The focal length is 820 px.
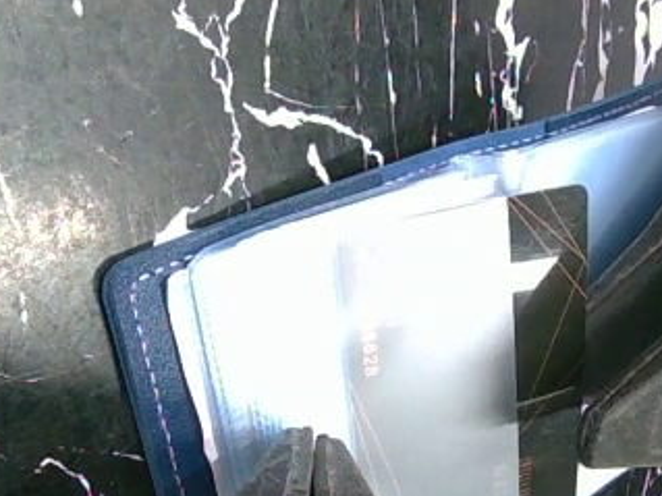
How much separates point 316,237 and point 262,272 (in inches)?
0.46

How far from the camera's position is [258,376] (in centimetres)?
13.9

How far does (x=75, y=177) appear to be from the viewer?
0.395ft

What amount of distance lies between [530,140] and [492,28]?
43 mm

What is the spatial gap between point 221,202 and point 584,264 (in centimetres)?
7.4

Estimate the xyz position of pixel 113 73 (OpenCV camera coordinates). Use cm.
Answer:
(-3.2, -2.5, 12.3)

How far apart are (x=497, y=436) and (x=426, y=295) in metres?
0.04

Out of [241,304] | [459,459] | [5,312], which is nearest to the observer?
[5,312]

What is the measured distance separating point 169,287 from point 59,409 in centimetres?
2.6

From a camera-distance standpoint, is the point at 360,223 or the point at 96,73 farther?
the point at 360,223

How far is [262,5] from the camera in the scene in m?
0.14

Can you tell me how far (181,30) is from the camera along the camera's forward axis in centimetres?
13.1

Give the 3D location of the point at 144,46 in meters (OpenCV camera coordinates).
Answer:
(-0.028, -0.030, 0.126)

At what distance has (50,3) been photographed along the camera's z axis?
0.12m

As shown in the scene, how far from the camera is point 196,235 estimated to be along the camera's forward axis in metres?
0.14

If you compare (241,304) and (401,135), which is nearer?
(241,304)

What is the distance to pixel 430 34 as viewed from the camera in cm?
17.4

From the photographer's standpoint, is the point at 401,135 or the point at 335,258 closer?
the point at 335,258

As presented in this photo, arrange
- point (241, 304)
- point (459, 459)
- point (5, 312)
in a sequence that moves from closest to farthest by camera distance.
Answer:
point (5, 312)
point (241, 304)
point (459, 459)

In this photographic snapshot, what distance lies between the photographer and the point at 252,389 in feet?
0.46

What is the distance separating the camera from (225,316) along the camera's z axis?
5.28 inches

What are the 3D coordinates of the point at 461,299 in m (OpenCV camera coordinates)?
(0.024, 0.010, 0.153)
